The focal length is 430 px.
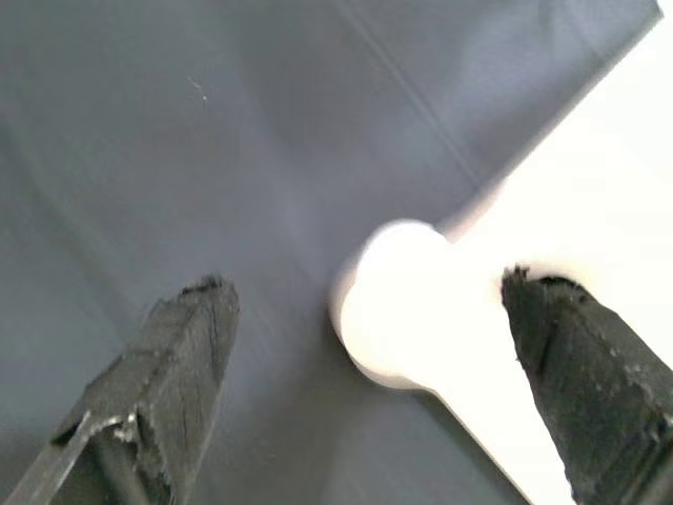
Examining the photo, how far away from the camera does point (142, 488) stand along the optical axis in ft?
0.210

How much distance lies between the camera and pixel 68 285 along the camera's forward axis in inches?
5.77

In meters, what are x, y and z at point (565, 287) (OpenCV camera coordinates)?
(0.046, 0.008, 0.086)

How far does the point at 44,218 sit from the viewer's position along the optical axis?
0.149 m

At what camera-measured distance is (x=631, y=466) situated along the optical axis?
64 millimetres

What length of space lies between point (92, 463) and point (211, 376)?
0.029m

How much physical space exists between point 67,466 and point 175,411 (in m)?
0.016

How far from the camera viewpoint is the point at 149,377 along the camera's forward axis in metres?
0.064

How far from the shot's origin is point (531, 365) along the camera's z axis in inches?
3.62

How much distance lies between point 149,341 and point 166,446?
17 mm

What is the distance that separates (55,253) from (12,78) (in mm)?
69

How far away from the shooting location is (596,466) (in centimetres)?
7.1

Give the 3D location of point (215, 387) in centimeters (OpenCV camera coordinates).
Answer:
(-2.5, 2.9, 8.6)

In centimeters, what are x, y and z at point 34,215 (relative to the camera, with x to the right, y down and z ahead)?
(-10.8, -1.2, 14.9)

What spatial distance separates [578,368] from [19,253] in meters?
0.169

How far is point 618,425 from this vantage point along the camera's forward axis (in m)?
0.066

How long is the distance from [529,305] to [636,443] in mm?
34

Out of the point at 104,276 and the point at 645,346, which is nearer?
the point at 645,346

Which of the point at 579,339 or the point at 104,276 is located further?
the point at 104,276

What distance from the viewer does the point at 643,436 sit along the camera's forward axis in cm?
6.2

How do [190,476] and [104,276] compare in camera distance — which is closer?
[190,476]
